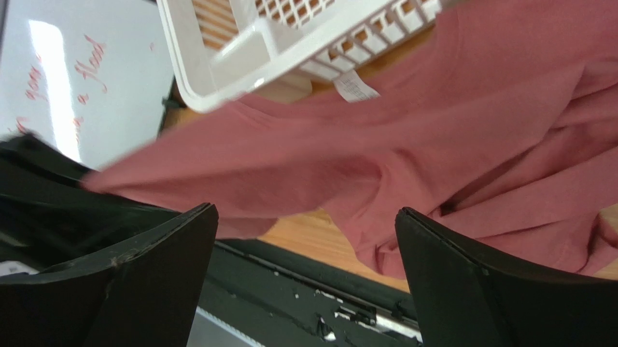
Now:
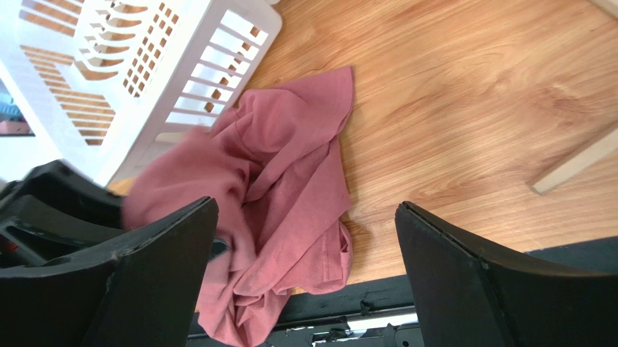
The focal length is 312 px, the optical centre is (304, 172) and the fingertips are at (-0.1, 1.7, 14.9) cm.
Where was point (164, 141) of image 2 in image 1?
[292, 85]
